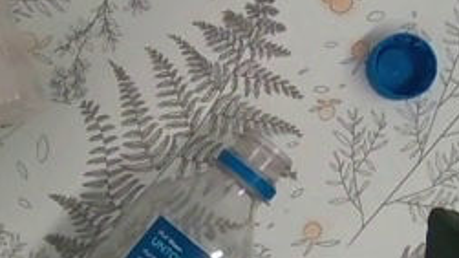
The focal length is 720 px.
Is the loose blue cap located at [401, 63] narrow enough to fit between gripper fingers that open to 2 centimetres? (yes/no) No.
Would the loose blue cap located at [401, 63] have to shift to the right or to the left to be centred horizontally in the shot? Left.
